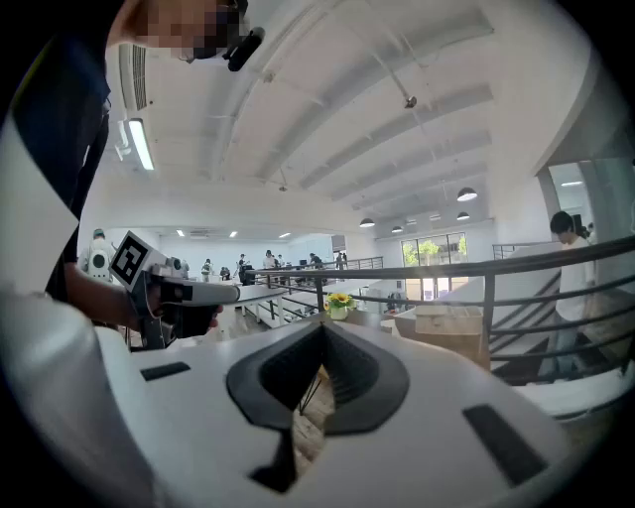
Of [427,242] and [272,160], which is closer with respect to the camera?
[272,160]

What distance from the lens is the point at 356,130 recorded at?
2734mm

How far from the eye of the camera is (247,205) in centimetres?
379.7

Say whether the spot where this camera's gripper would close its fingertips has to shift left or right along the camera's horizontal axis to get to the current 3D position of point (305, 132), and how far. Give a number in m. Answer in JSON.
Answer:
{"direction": "left", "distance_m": 0.333}

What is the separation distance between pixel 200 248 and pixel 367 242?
6.793 m

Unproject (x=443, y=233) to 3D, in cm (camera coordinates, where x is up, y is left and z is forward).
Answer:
(63.2, -472.7, 491.4)

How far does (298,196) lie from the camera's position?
4873mm

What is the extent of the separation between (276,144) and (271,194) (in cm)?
169.1

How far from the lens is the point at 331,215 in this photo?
18.758ft

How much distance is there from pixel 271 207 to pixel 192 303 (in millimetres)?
4535

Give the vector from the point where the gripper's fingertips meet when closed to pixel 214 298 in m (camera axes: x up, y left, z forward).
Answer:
(-0.009, 0.131, 0.058)

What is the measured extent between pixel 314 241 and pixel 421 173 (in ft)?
14.760

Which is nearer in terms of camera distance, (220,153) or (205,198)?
(220,153)

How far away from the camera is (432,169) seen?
3652 millimetres

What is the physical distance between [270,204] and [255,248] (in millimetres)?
2162

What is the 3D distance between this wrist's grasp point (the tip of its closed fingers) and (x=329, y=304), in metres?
0.858

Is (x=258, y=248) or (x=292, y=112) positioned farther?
(x=258, y=248)

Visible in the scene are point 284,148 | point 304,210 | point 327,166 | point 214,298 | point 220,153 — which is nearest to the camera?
point 214,298

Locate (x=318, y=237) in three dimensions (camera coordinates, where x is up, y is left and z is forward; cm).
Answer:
(48.8, 12.4, 594.9)

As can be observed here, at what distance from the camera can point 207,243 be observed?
4.989 meters

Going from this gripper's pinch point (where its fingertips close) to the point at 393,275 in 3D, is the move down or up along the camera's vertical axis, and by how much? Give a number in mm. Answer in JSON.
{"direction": "down", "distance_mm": 124}

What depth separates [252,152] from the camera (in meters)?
2.847

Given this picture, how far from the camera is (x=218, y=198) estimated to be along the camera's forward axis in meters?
3.282

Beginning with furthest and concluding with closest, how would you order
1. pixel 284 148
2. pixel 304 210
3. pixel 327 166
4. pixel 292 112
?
1. pixel 304 210
2. pixel 327 166
3. pixel 284 148
4. pixel 292 112

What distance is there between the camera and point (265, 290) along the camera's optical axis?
6.857 ft

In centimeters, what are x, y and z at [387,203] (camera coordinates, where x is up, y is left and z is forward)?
(198.0, -281.3, 600.7)

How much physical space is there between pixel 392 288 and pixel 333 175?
6138 mm
